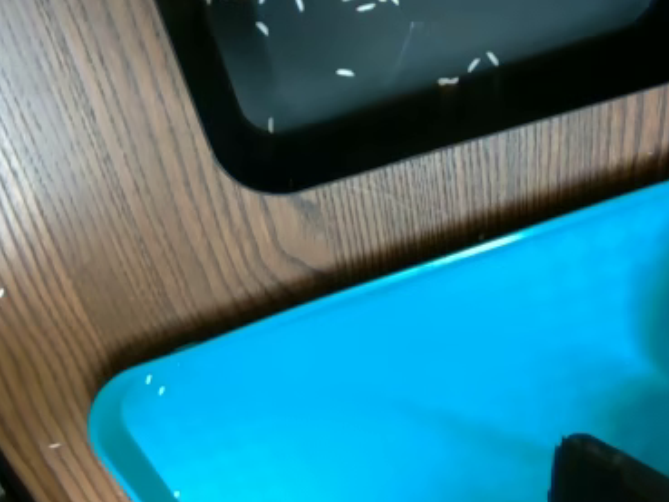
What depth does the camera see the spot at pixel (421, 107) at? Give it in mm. Looks like 240 mm.
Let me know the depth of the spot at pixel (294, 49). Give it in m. It's roughly 0.226 m from the lens.
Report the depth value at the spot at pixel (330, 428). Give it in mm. 327 mm, roughly.
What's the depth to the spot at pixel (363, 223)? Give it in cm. 27.1 cm.
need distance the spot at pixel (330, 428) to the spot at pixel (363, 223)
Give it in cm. ~12.5 cm
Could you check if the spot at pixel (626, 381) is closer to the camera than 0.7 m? Yep.
